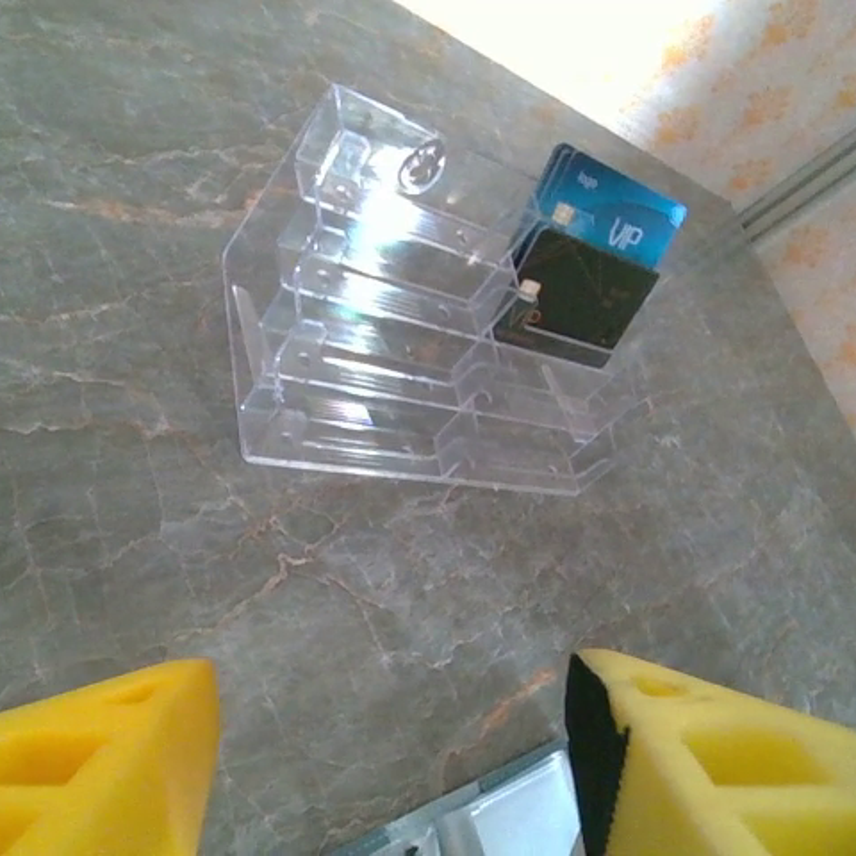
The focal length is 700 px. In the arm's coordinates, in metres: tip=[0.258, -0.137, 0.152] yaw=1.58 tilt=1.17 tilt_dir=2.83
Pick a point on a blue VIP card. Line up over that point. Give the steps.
Blue VIP card: pixel (587, 200)
Where the gripper would land: (85, 803)
Error right in the image ≈ 0.131 m
Error up in the image ≈ 0.240 m
Image right, in the arm's axes = (cos(yaw), sin(yaw)) = (cos(1.58), sin(1.58)) = (-0.009, 1.000)
Image up, in the arm's axes = (-sin(yaw), cos(yaw)) = (-1.000, -0.009)
Move = error right · image right + error up · image up = 0.131 · (-0.009, 1.000) + 0.240 · (-1.000, -0.009) = (-0.241, 0.129) m
New position = tip + move = (0.258, -0.137) + (-0.241, 0.129) = (0.017, -0.008) m
Distance to move = √((-0.241)² + 0.129²) = 0.273 m
Lined up already (within 0.02 m)? 0.273 ≥ 0.02, so no
